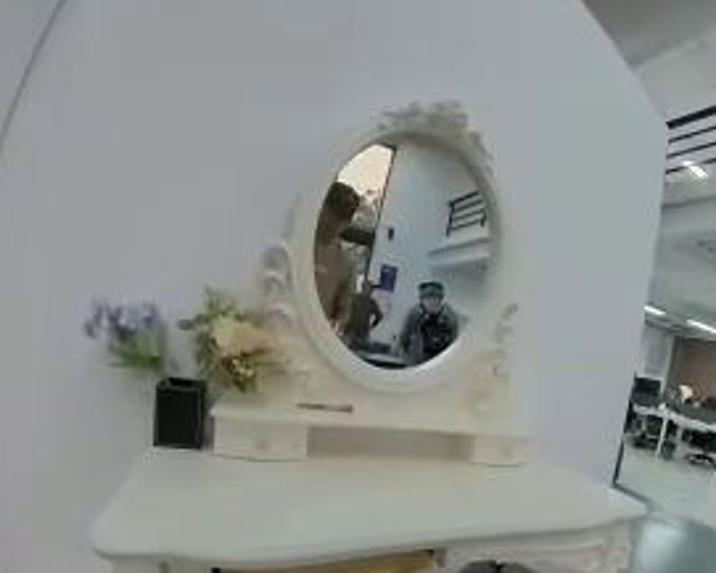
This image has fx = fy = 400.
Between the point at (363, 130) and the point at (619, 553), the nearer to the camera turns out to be the point at (619, 553).
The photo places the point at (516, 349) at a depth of 1.04 m.
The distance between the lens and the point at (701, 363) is 4.59 m.
